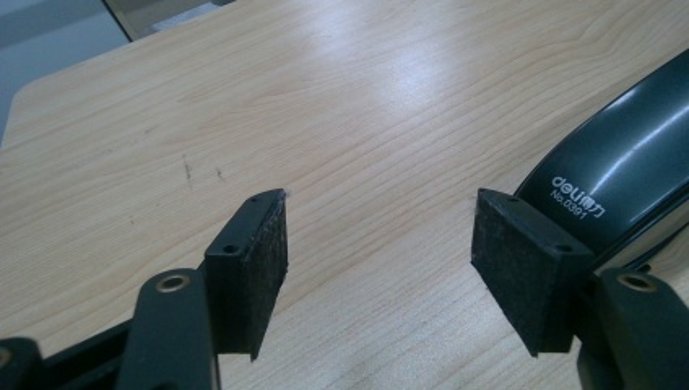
[request] Compute the depth of pixel (80, 69) in camera coordinates.
A. 40 mm
B. 401 mm
C. 86 mm
D. 186 mm
[reply] B. 401 mm
[request] Does the stapler located at (626, 163) sit beyond the 200 mm mark from the camera?
A. No
B. Yes
[reply] A. No
[request] Compute the depth of pixel (454, 238) in camera coordinates.
A. 182 mm
B. 108 mm
[reply] A. 182 mm
[request] Distance of pixel (325, 34) from camera < 140 mm?
A. Yes
B. No
[reply] B. No
